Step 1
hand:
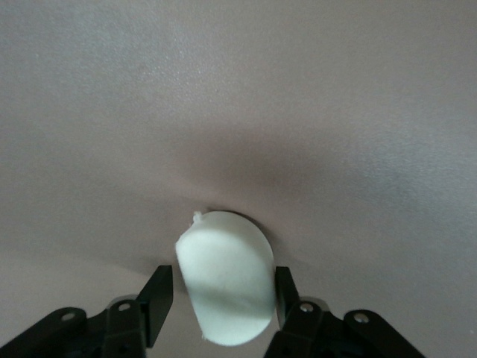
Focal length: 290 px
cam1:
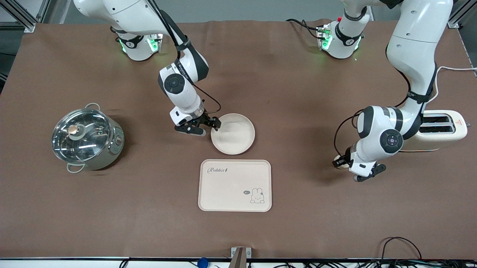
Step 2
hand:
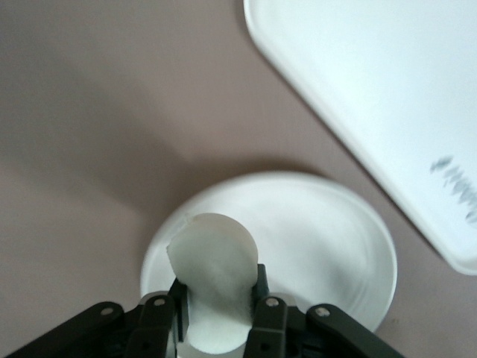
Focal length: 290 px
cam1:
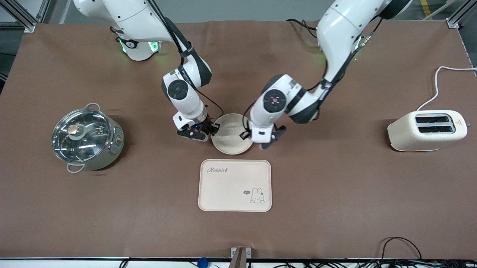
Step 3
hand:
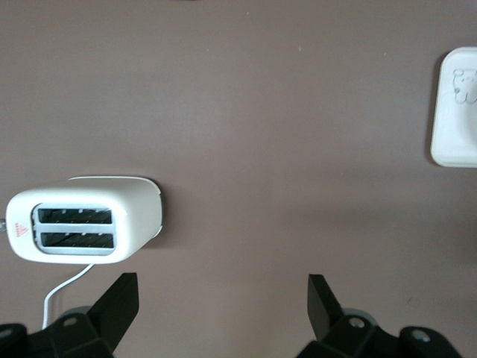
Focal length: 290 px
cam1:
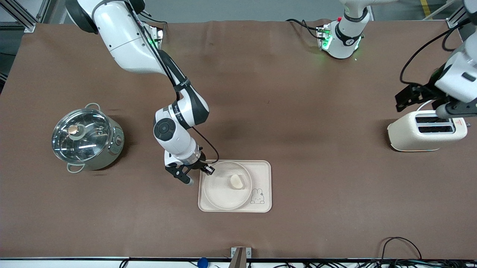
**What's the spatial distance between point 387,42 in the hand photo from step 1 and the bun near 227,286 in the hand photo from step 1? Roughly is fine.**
Approx. 13 centimeters.

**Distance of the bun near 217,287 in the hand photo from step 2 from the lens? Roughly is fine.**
Approx. 13 centimeters.

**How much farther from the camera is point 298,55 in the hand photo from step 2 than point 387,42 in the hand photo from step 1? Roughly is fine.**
5 centimeters.

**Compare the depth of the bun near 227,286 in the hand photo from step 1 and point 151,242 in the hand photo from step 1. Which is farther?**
Point 151,242 in the hand photo from step 1.

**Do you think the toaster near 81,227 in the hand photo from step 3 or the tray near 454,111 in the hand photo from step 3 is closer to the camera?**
The toaster.

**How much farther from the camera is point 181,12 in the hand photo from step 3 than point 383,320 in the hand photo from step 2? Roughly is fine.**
29 centimeters.

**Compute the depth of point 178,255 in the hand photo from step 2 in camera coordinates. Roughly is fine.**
Approx. 13 centimeters.

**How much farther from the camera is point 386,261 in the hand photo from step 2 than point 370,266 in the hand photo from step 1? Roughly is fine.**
9 centimeters.

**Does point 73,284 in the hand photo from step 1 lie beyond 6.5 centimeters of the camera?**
Yes.

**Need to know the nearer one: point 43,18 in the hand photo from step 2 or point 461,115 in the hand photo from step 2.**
Point 43,18 in the hand photo from step 2.

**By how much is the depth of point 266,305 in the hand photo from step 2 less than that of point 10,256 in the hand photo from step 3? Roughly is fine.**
54 centimeters.

